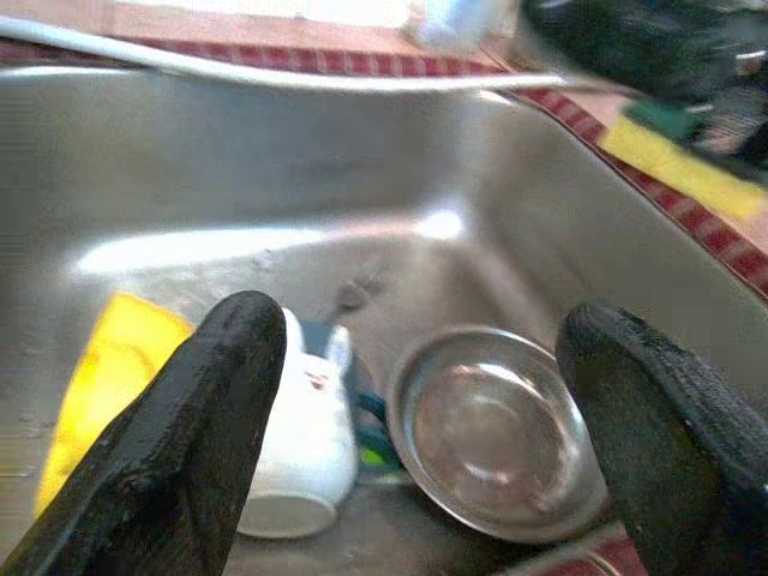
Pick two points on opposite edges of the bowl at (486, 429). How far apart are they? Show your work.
True size ≈ 14.0 cm
Endpoints: (440, 333), (541, 543)
Apparent size = sqrt((541 - 440)^2 + (543 - 333)^2) = 233 px
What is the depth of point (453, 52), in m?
0.379
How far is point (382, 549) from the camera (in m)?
0.262
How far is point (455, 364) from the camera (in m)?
0.340
